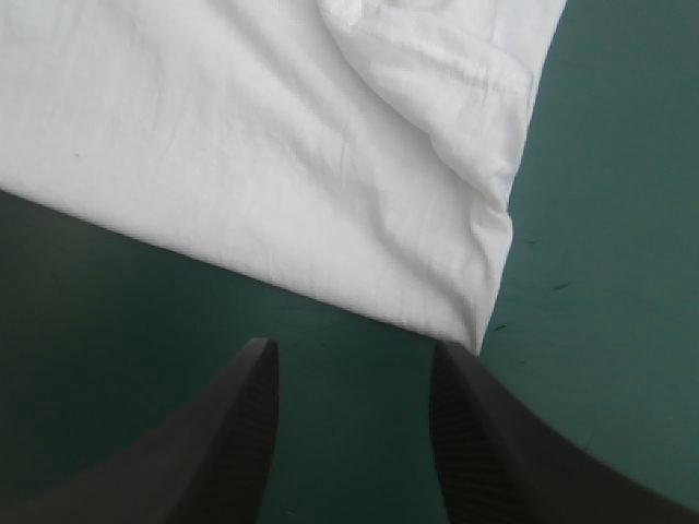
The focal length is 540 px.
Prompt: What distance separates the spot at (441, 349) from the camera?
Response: 11.4cm

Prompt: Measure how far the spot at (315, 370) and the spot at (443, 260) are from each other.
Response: 7.6cm

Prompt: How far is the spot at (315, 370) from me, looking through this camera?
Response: 24.4cm

